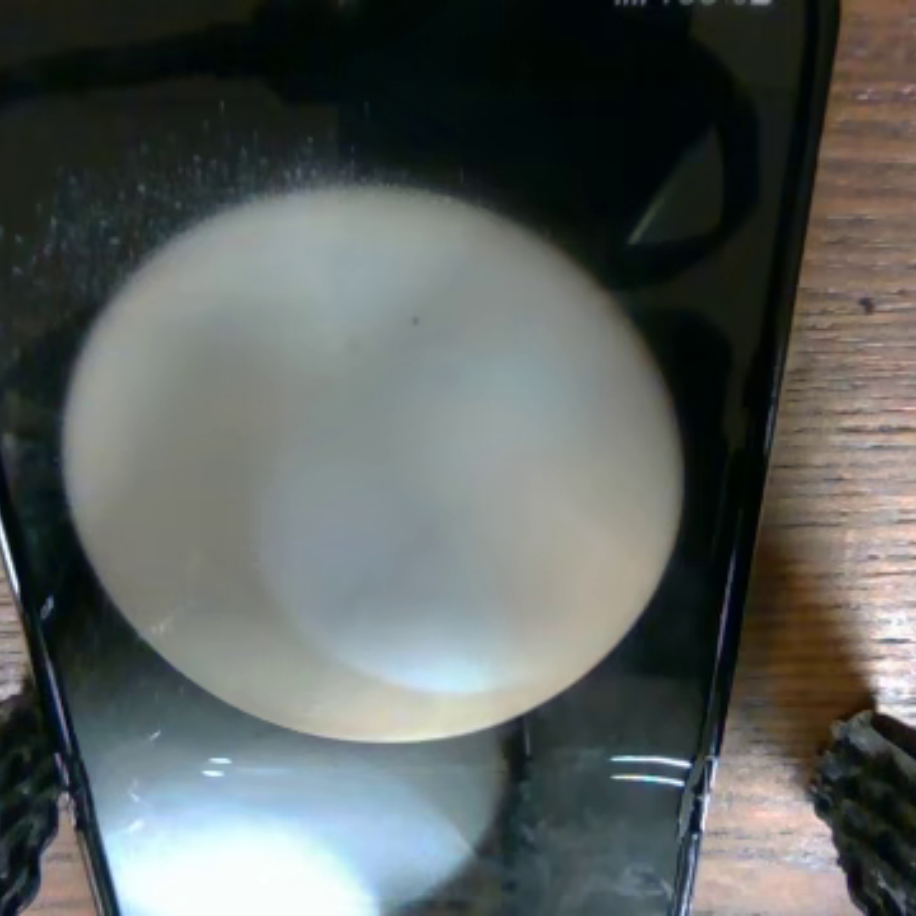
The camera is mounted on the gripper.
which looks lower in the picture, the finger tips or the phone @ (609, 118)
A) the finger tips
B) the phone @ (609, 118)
A)
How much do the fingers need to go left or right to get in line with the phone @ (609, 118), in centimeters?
Right by 1.3cm.
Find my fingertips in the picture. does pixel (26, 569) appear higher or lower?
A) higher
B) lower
A)
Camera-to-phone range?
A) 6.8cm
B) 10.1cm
A)
